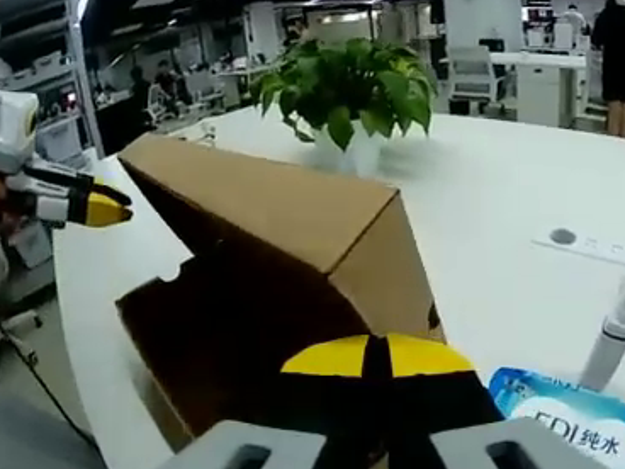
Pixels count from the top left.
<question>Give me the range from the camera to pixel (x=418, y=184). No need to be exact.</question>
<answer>66 cm</answer>
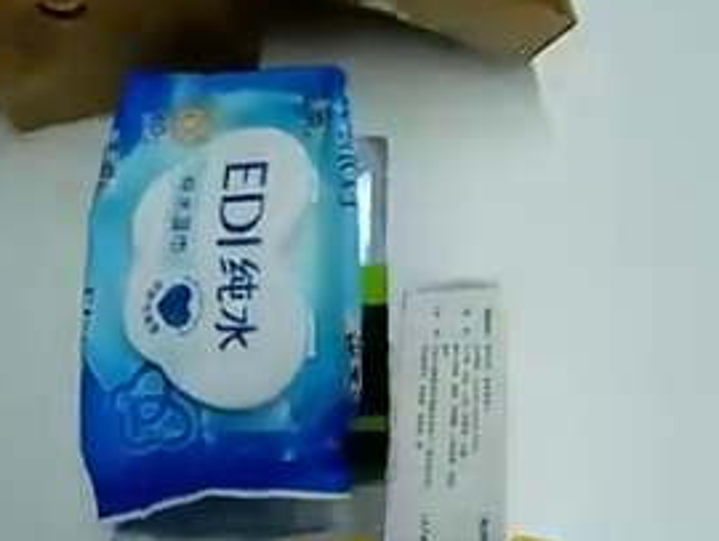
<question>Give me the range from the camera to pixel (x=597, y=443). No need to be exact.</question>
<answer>20 cm</answer>
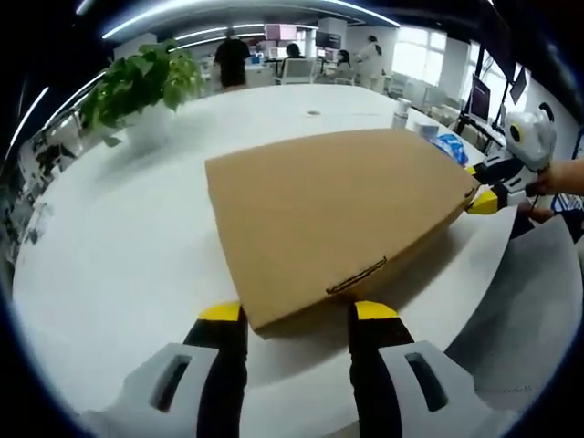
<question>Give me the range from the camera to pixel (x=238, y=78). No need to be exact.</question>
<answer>207 cm</answer>
